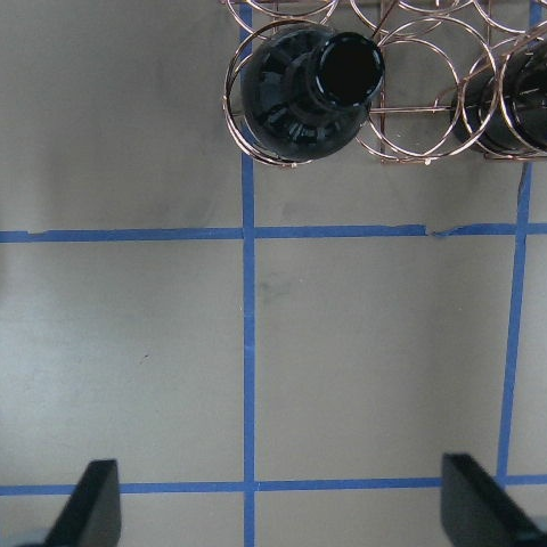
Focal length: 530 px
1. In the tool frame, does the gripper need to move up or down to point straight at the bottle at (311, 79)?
Move the gripper up.
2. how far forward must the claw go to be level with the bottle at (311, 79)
0.052 metres in the pointing direction.
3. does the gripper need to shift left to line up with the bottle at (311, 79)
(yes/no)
No.
